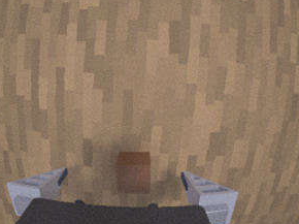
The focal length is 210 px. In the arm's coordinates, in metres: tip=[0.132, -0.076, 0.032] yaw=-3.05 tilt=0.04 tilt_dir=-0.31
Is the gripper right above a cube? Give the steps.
Cube: at (133, 173)
Spot straight below the gripper: (130, 141)
Gap right in the picture ≈ 0.005 m
Gap up in the picture ≈ -0.018 m
Picture right, in the arm's axes = (cos(yaw), sin(yaw)) = (cos(-3.05), sin(-3.05)) = (-0.996, -0.091)
Picture up, in the arm's axes = (-sin(yaw), cos(yaw)) = (0.091, -0.996)
Move = gap right × picture right + gap up × picture up = 0.005 × (-0.996, -0.091) + (-0.018) × (0.091, -0.996) = (-0.007, 0.017) m
Target = tip + move = (0.132, -0.076) + (-0.007, 0.017) = (0.125, -0.059) m
Length of the move = √((-0.007)² + 0.017²) = 0.018 m
Lined up (within 0.02 m)? 0.018 < 0.02, so yes
